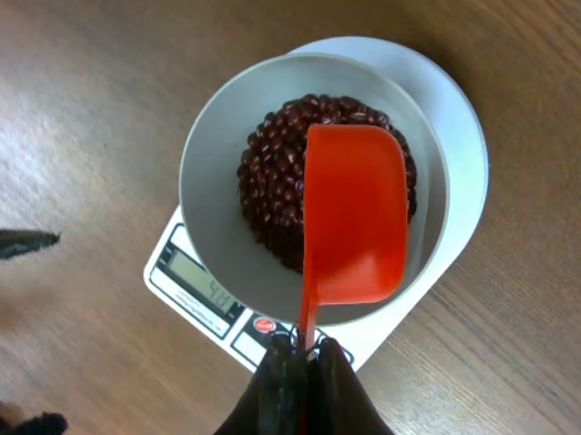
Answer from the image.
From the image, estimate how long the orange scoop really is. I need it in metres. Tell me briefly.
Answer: 0.052 m.
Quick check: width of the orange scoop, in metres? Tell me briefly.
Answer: Roughly 0.029 m.
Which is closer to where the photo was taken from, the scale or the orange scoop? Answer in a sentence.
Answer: It's the orange scoop.
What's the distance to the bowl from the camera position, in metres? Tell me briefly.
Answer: 0.187 m, roughly.
